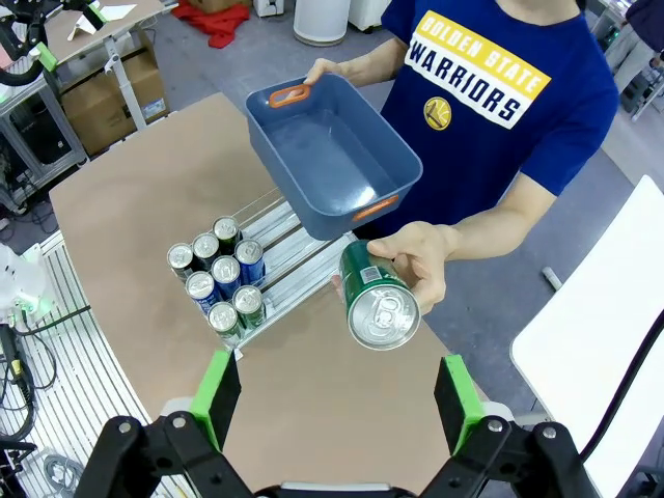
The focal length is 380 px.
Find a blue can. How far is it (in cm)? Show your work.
Pixel: (201, 289)
Edges: (193, 299), (214, 281)
Apparent size = sqrt((214 - 193)**2 + (299 - 281)**2) = 28 px
True size ~ 5.0 cm
Distance from the camera = focal length * true size / apparent size = 380 * 5.0 / 28 = 67.9 cm
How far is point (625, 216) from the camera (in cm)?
71.1
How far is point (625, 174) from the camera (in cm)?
203.4
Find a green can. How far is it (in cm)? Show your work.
Pixel: (247, 298)
Edges: (237, 312), (262, 300)
Apparent size = sqrt((262 - 237)**2 + (312 - 300)**2) = 28 px
True size ~ 5.0 cm
Distance from the camera = focal length * true size / apparent size = 380 * 5.0 / 28 = 67.9 cm
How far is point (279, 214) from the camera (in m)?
0.887
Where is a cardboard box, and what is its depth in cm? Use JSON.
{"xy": [95, 108], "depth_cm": 190.5}
